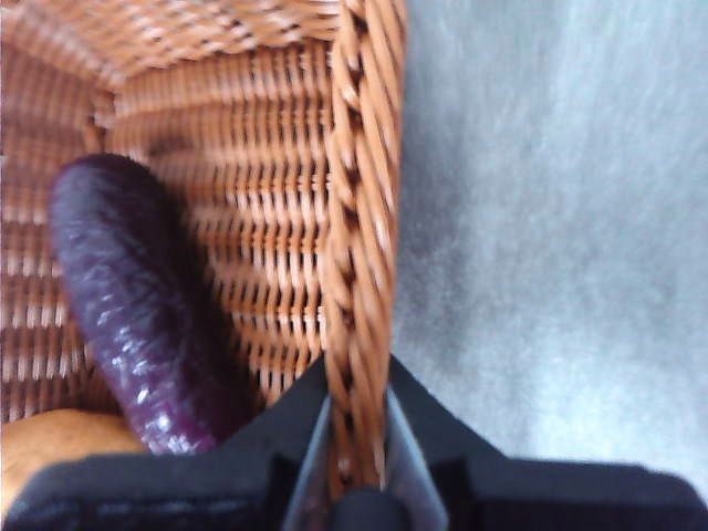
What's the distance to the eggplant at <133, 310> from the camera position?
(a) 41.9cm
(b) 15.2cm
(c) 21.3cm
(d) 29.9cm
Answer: b
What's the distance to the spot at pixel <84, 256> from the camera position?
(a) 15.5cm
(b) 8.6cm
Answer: a
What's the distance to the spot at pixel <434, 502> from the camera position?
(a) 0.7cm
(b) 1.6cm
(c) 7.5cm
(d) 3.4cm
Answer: c
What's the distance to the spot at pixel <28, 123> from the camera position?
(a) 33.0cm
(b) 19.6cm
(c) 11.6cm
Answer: b
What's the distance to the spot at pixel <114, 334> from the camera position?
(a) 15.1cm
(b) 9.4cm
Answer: a
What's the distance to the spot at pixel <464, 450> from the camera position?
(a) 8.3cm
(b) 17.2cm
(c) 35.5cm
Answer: a
